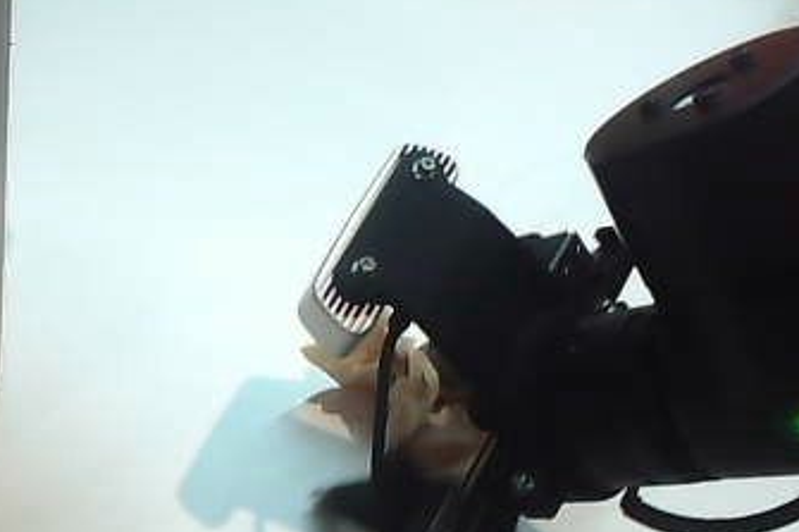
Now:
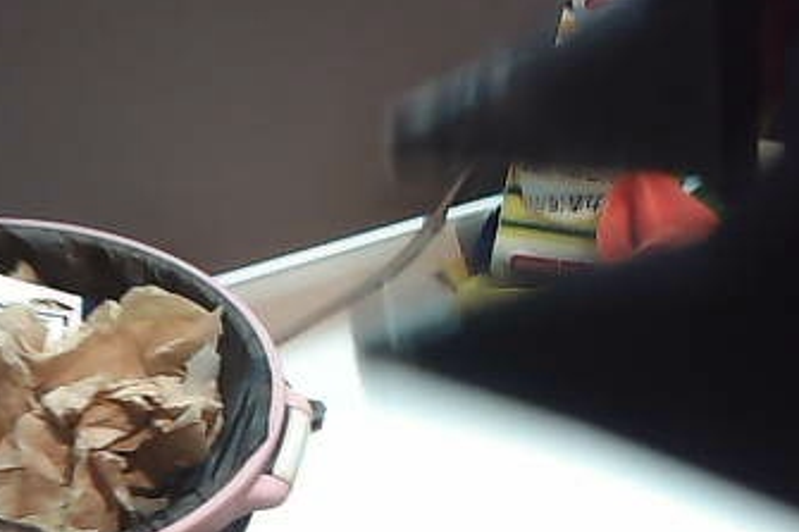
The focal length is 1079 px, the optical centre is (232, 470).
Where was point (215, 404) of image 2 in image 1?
out of view
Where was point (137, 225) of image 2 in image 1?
out of view
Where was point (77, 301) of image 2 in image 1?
out of view
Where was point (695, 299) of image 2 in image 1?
moved
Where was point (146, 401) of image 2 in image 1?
out of view
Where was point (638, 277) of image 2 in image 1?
moved
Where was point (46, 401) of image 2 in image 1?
out of view
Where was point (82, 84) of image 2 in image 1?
out of view
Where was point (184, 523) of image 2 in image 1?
out of view
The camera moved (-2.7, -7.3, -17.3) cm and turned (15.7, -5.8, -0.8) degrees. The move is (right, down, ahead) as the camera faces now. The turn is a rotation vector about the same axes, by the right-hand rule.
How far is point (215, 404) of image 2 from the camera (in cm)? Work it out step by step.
Match in image 1: out of view, so can't triangulate
Estimated depth ≈ 42.5 cm
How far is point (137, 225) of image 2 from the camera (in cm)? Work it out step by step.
Match in image 1: out of view, so can't triangulate
Estimated depth ≈ 87.7 cm
